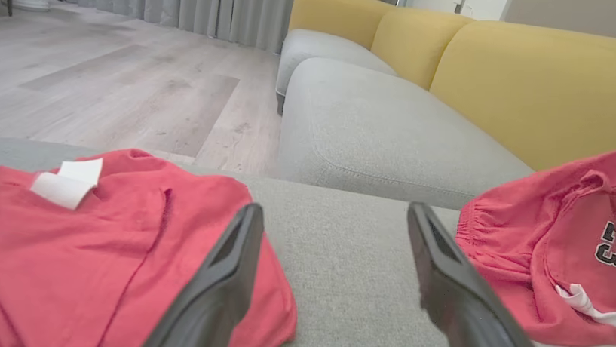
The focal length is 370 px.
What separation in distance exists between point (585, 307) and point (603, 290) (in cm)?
3.5

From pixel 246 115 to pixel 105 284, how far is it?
1592 millimetres

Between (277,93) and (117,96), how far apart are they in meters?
0.706

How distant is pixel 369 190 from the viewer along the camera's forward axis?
59.7 cm

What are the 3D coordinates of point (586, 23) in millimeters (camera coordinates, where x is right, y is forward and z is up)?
(967, 1212, 526)

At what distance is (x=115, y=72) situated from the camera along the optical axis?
1849mm

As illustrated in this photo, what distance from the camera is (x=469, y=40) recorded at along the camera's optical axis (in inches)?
54.69

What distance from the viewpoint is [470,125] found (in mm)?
1026

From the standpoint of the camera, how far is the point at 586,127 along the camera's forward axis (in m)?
0.766

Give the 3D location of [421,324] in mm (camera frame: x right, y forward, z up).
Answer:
(77, 244, -104)

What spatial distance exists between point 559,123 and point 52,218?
0.989m

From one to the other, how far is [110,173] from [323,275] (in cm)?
16.8

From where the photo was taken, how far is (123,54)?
7.154 feet

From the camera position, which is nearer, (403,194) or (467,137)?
(403,194)

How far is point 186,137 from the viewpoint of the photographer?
4.486ft

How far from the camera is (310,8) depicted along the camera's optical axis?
8.824 feet

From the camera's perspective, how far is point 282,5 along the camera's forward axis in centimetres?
338.8

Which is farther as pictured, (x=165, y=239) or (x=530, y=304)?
(x=530, y=304)

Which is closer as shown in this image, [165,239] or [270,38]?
[165,239]

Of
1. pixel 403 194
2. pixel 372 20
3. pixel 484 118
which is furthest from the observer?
pixel 372 20

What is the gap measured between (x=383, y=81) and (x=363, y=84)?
0.631ft

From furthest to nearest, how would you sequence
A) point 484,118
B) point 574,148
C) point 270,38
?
point 270,38
point 484,118
point 574,148

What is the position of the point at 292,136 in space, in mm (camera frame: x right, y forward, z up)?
(-33, 847, 84)
